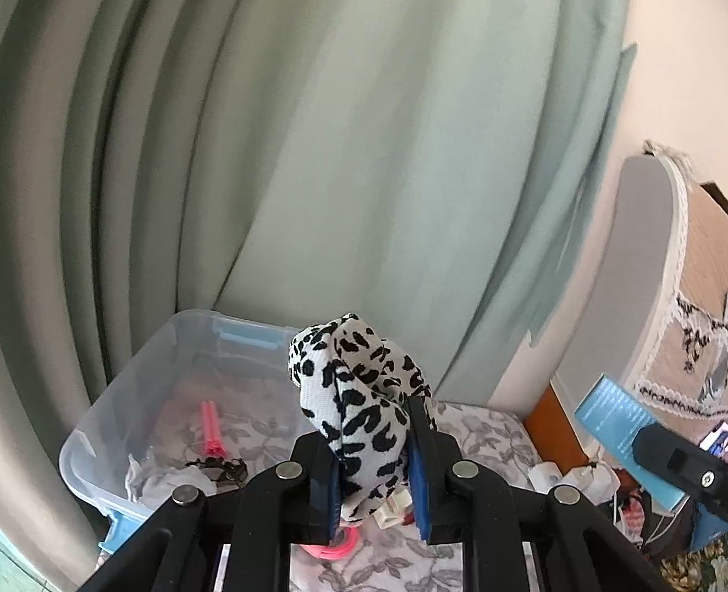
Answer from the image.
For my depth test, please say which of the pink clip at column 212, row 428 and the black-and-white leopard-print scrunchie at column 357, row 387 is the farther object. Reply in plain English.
Out of the pink clip at column 212, row 428 and the black-and-white leopard-print scrunchie at column 357, row 387, the one further from the camera is the pink clip.
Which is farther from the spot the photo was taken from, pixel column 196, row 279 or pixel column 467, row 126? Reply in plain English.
For pixel column 196, row 279 versus pixel column 467, row 126, the deeper object is pixel column 196, row 279.
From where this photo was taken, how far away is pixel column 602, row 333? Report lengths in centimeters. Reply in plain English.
The range from the camera to pixel column 602, row 333 is 44.9 centimetres.
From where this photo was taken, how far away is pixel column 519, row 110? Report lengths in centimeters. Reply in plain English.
Looking through the camera, pixel column 519, row 110 is about 35.6 centimetres away.
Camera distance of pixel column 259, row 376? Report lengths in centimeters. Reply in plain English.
The estimated depth of pixel column 259, row 376 from the camera is 45.6 centimetres.
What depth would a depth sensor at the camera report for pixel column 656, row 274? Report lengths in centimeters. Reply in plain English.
The estimated depth of pixel column 656, row 274 from the camera is 34.6 centimetres.
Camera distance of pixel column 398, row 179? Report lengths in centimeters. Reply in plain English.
Pixel column 398, row 179 sits 41.7 centimetres from the camera.
